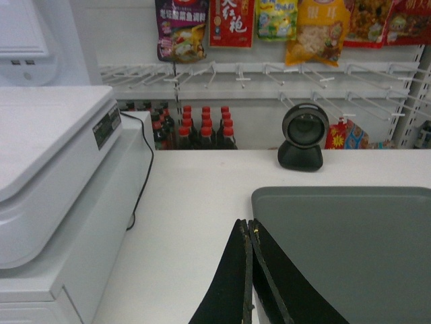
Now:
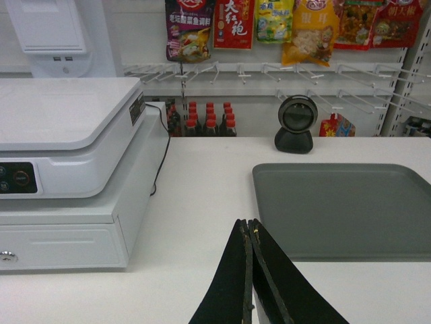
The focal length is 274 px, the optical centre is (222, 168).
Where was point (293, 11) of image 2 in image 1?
[299, 5]
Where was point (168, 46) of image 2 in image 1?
[159, 44]
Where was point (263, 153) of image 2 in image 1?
[265, 171]
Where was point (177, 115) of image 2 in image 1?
[170, 120]
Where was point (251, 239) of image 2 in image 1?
on the gripper
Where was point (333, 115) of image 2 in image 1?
[341, 119]
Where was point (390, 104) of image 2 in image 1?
[403, 107]
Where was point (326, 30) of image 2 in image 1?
[336, 26]
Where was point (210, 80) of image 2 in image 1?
[205, 83]
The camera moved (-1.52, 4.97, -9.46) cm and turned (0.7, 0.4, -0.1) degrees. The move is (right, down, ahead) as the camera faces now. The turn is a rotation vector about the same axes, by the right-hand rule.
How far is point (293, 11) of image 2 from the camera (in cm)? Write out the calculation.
Match in image 1: (299, 5)
Lens distortion: small
With the camera's turn undone = (299, 5) rotated by (-0.7, -0.4, 0.1) degrees = (297, 10)
Disparity in x = 297 − 293 = 4 px, too small to triangulate
Depth by eye ≈ 95.4 cm
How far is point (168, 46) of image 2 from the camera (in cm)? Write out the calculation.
Match in image 1: (159, 44)
Lens distortion: small
With the camera's turn undone = (159, 44) rotated by (-0.7, -0.4, 0.1) degrees = (158, 48)
Disparity in x = 158 − 168 = -10 px
Pixels from centre = 158 − 222 = -64 px
Depth = (focal length × move right − pixels from centre × move ahead) / disparity = (274 × (-1.52) − (-64) × (-9.46)) / (-10) = (-416.48 − 605.44) / (-10) = -1021.92 / (-10) = 102.2 cm
